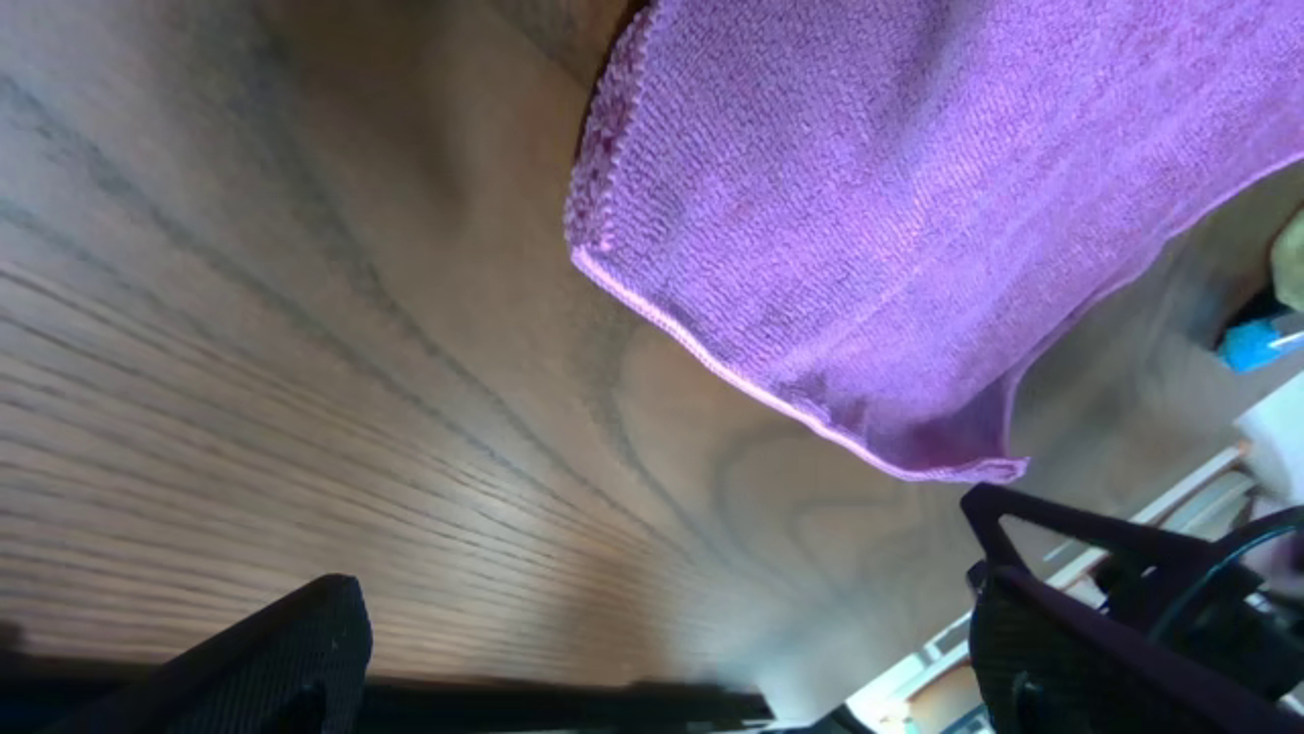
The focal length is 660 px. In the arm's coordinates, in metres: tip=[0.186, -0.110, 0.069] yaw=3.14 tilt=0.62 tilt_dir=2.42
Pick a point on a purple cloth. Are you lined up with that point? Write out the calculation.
Purple cloth: at (885, 176)
Where the gripper would land if lowered vertically: (471, 265)
Offset right in the picture ≈ 0.111 m
Offset up in the picture ≈ -0.006 m, ignoring height (the point only appears above the landing spot because of the viewpoint)
Picture right, in the arm's axes = (cos(yaw), sin(yaw)) = (cos(3.14), sin(3.14)) = (-1.000, 0.002)
Picture up, in the arm's axes = (-sin(yaw), cos(yaw)) = (-0.002, -1.000)
Move = offset right × picture right + offset up × picture up = 0.111 × (-1.000, 0.002) + (-0.006) × (-0.002, -1.000) = (-0.111, 0.006) m
Target = tip + move = (0.186, -0.110) + (-0.111, 0.006) = (0.075, -0.104) m
Distance to move = √((-0.111)² + 0.006²) = 0.111 m
Lined up (within 0.02 m)? 0.111 ≥ 0.02, so no
